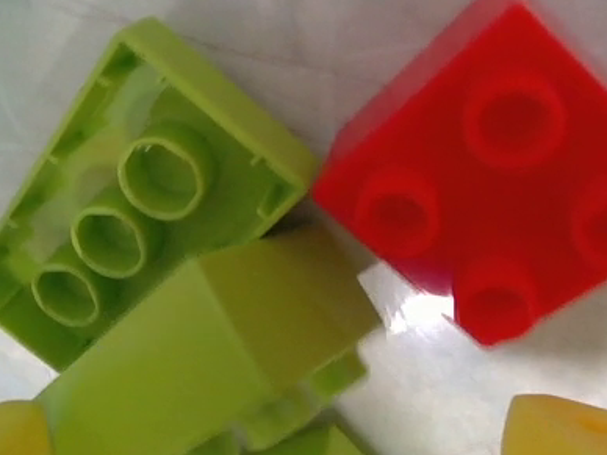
Q: Using clock directions with 12 straight ahead, is the lime green brick at <166, 168> nearer 3 o'clock or 9 o'clock for someone in front of the camera facing it?
(1) 3 o'clock (2) 9 o'clock
A: 1
Q: If this photo were rotated 90 degrees counterclockwise, would the small red plastic brick at <496, 175> be below or above the lime green brick at <166, 168>?
(1) above (2) below
A: 1
